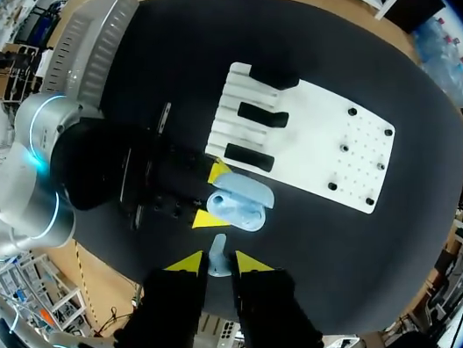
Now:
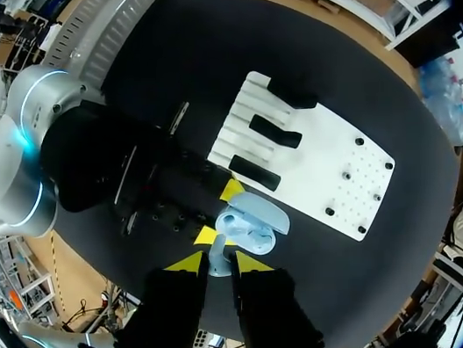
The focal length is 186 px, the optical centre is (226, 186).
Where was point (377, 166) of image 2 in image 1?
[376, 134]
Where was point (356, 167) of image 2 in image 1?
[353, 138]
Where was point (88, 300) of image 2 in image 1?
[118, 307]
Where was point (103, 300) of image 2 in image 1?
[134, 306]
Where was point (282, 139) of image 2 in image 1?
[271, 121]
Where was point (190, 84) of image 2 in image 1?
[179, 85]
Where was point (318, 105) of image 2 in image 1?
[302, 81]
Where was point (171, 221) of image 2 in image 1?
[170, 209]
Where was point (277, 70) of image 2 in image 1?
[258, 57]
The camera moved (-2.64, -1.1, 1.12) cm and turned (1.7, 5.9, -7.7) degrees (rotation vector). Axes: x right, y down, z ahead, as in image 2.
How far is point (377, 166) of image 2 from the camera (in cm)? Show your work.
Same point in image 1: (376, 134)
Lens distortion: too large to triangulate
Depth ≈ 23.2 cm
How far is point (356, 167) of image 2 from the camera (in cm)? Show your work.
Same point in image 1: (353, 138)
Lens distortion: too large to triangulate
Depth ≈ 23.8 cm
